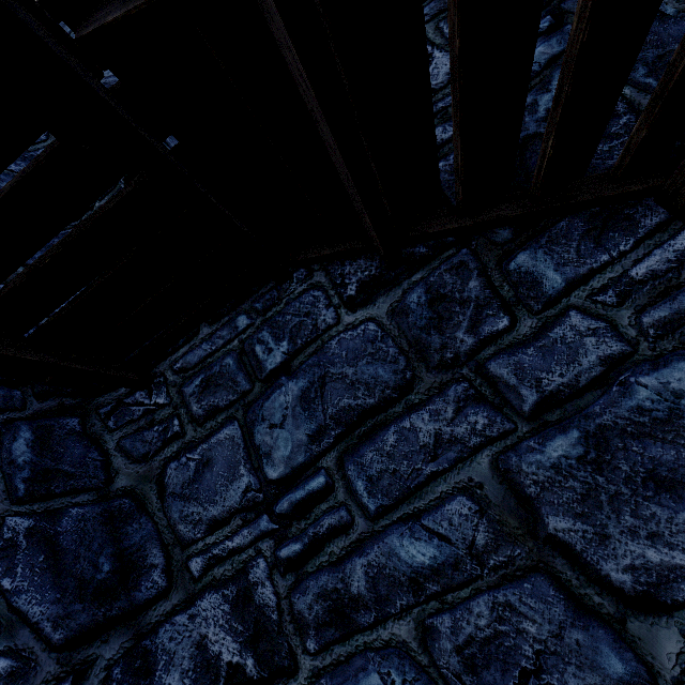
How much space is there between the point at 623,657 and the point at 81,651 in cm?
260

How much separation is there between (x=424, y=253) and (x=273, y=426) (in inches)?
57.6

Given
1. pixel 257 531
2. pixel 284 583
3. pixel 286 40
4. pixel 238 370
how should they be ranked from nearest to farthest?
1. pixel 286 40
2. pixel 284 583
3. pixel 257 531
4. pixel 238 370

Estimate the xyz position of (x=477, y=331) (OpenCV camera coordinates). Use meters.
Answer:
(0.76, -0.06, 1.93)

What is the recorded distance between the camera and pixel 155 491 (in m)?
2.35

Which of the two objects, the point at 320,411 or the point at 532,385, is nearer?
the point at 532,385

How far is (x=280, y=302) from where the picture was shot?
2.43 metres

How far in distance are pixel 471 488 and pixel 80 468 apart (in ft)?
8.28

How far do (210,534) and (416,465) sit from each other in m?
1.37

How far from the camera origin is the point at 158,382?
2605mm

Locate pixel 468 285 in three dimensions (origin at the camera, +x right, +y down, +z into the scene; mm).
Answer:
(742, -338, 2020)

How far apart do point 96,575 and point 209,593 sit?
0.68 metres

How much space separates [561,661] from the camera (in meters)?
1.46

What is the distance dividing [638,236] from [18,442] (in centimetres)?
383

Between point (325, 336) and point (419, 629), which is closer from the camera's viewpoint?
point (419, 629)

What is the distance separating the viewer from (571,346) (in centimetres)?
176

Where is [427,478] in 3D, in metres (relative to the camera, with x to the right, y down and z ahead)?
(0.45, 0.72, 1.82)

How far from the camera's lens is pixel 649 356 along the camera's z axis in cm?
164

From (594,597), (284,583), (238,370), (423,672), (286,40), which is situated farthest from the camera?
(238,370)

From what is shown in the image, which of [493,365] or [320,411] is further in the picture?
[320,411]

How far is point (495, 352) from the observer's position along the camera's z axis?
6.15 feet

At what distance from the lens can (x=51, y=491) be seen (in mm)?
2168

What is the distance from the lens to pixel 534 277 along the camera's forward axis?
191cm
